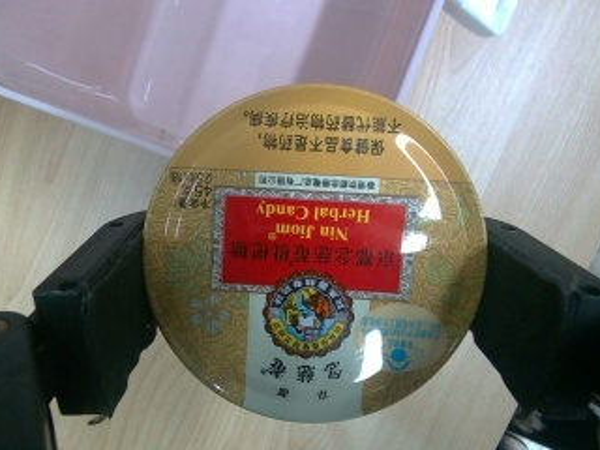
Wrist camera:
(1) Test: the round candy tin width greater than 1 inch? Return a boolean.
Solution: True
